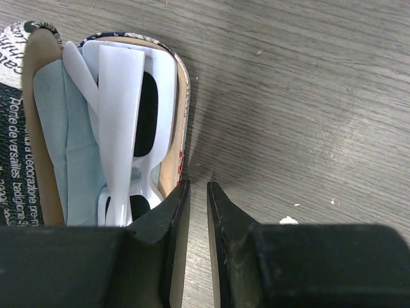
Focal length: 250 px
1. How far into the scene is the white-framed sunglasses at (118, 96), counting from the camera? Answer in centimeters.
Approx. 11.3 cm.
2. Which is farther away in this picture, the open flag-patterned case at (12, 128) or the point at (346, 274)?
The open flag-patterned case at (12, 128).
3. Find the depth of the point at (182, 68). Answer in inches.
Approx. 4.6 in.
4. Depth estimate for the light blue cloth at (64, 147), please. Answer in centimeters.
Approx. 11.0 cm.
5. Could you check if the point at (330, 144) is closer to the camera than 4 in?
No.
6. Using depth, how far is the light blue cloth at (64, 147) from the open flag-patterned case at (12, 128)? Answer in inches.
Approx. 1.4 in.
